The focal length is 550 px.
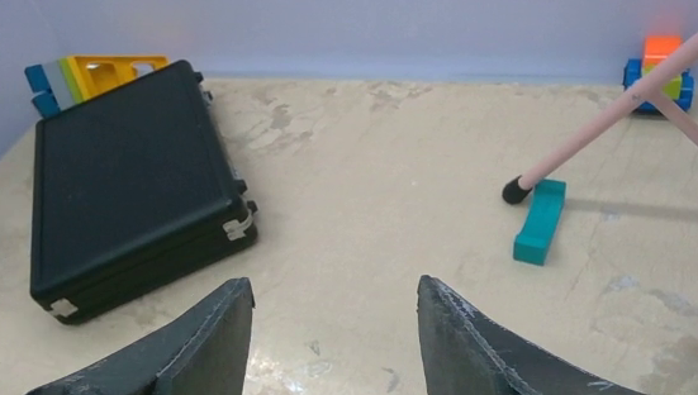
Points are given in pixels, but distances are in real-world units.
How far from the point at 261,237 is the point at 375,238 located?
11.5cm

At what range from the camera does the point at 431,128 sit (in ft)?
1.959

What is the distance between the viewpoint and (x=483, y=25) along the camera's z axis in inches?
24.49

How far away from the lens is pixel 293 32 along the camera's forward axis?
0.714 metres

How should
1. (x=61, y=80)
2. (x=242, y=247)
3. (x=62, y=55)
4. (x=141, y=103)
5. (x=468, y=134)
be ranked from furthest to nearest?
1. (x=62, y=55)
2. (x=61, y=80)
3. (x=141, y=103)
4. (x=468, y=134)
5. (x=242, y=247)

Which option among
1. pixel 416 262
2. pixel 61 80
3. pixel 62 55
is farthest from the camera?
pixel 62 55

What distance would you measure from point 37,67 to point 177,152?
270 millimetres

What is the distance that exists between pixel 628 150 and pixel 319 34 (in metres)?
0.386

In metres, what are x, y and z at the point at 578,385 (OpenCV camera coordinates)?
(0.033, 0.027, 0.078)

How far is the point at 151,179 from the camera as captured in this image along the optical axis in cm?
54.3

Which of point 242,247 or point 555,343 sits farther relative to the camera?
point 242,247

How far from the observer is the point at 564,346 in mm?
401

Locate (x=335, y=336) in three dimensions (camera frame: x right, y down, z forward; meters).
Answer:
(-0.012, 0.114, 0.448)

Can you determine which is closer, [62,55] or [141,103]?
[141,103]

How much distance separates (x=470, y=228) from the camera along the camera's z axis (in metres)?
0.494

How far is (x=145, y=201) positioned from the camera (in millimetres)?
520

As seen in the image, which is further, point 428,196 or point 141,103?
point 141,103

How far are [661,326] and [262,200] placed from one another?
1.234 feet

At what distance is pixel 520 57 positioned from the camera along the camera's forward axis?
2.068ft

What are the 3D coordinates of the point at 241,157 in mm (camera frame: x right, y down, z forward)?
(-125, -45, 636)

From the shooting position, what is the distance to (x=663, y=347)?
385mm

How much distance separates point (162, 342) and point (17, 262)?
1.989 feet

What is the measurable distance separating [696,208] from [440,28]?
0.330 metres
